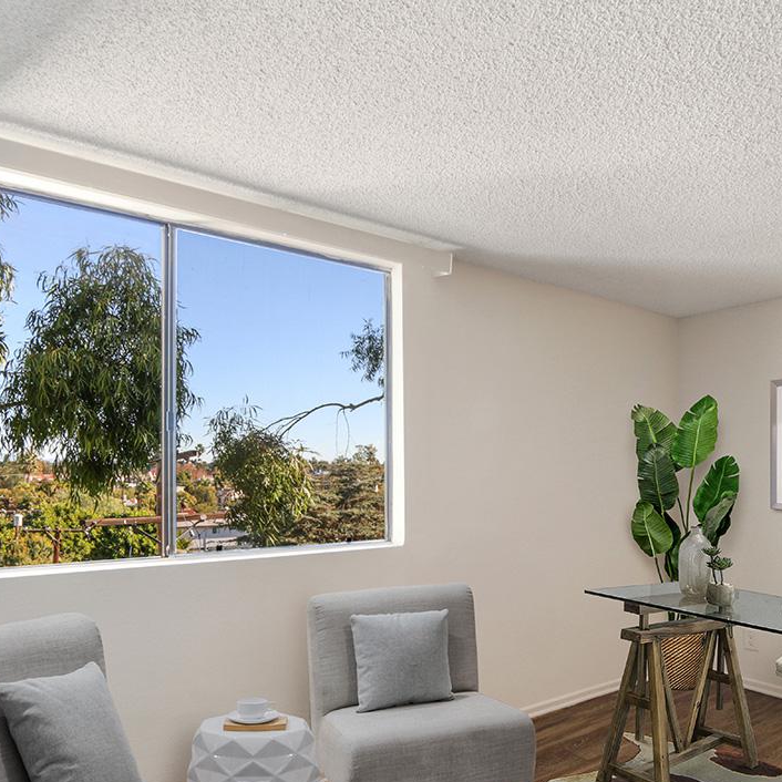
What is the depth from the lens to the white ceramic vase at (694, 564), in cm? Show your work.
Opposite edges: (695, 527), (695, 601)
True size across the view ≈ 34.5 cm
Size in pixels = 601 − 527 = 74 px
Focal length ≈ 760 px
Depth = focal length × true size / size in pixels = 760 × 34.5 / 74 = 354.3 cm
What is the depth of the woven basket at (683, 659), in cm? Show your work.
Opposite edges: (683, 635), (683, 690)
True size across the view ≈ 28.8 cm
Size in pixels = 690 − 635 = 55 px
Depth = focal length × true size / size in pixels = 760 × 28.8 / 55 = 398.0 cm
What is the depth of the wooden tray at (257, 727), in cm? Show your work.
Opposite edges: (222, 725), (288, 722)
True size across the view ≈ 24.0 cm
Size in pixels = √((288 − 222)² + (725 − 722)²) = 66 px
Depth = focal length × true size / size in pixels = 760 × 24.0 / 66 = 276.4 cm
